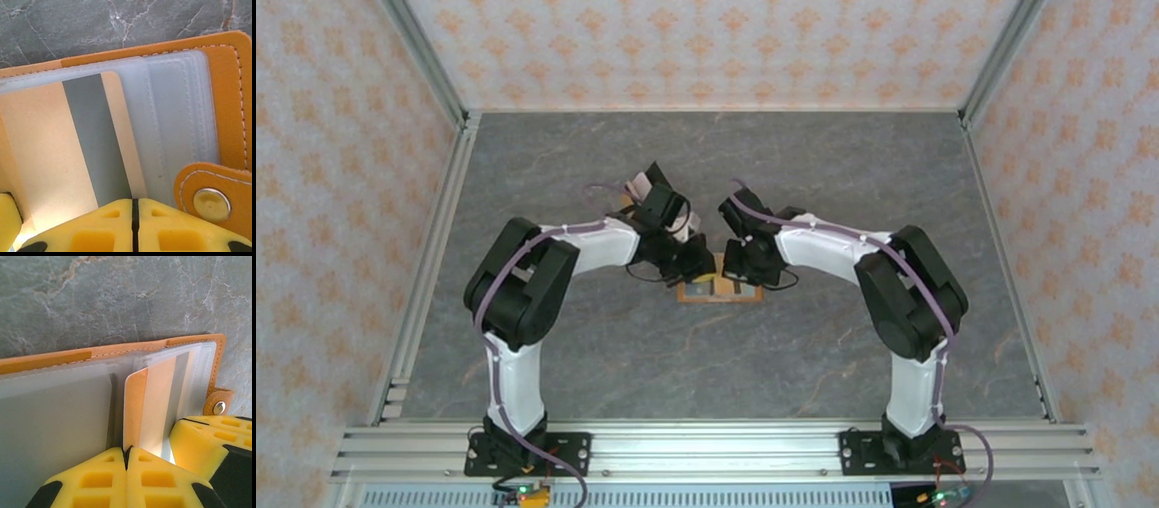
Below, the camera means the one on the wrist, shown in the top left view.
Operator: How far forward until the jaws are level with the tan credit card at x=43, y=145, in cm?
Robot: 0.8
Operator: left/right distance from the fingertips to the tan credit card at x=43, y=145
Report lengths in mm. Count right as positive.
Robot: -31
